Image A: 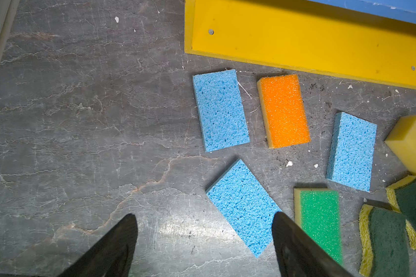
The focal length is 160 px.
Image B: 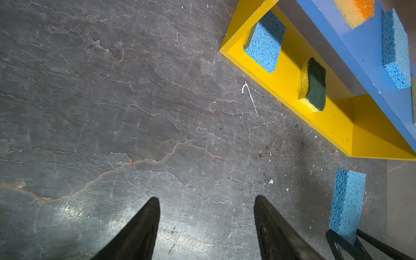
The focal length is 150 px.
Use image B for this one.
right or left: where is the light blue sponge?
Right.
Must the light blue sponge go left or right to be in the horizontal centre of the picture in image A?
Left.
